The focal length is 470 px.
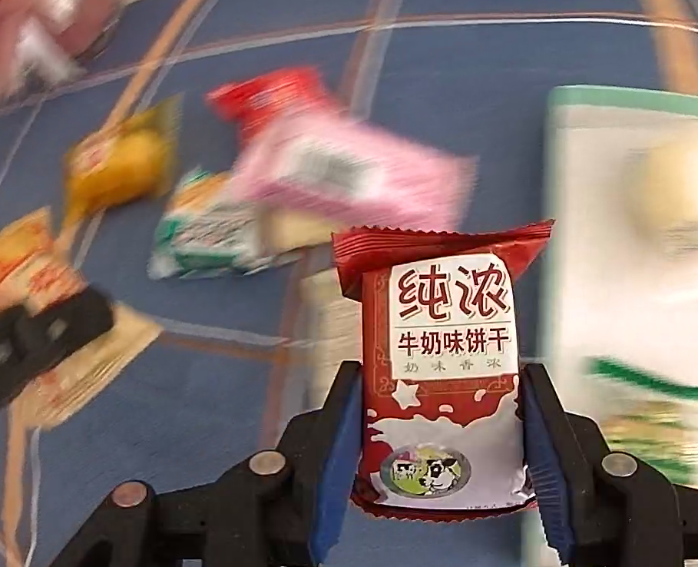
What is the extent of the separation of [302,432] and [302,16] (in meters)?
0.34

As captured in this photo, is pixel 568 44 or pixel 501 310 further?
pixel 568 44

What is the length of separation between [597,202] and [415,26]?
0.18 m

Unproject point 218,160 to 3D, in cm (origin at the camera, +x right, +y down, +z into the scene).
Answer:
(-8.8, -7.9, 29.6)

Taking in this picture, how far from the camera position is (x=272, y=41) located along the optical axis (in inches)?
12.97

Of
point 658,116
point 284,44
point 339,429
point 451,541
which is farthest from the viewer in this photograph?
point 284,44

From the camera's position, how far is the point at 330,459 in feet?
0.28

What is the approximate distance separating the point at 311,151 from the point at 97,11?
446mm

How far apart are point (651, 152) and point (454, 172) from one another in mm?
101

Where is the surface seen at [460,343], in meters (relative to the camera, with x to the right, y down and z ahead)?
(0.026, 0.014, 0.108)

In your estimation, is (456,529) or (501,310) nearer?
(501,310)

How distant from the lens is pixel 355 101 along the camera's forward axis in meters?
0.28

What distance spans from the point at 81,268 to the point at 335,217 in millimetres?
217

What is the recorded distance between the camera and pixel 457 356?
107 millimetres

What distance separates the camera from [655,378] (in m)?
0.16

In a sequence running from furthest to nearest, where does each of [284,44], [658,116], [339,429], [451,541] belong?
1. [284,44]
2. [658,116]
3. [451,541]
4. [339,429]

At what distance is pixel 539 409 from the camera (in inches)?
3.58

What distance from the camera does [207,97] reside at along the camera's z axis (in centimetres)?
32.7

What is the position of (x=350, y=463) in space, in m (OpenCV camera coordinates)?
(-0.001, 0.039, 0.097)

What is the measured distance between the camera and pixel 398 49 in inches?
11.15

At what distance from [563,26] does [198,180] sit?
25.1cm

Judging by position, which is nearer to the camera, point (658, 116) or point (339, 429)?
point (339, 429)

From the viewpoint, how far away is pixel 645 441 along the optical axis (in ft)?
0.47
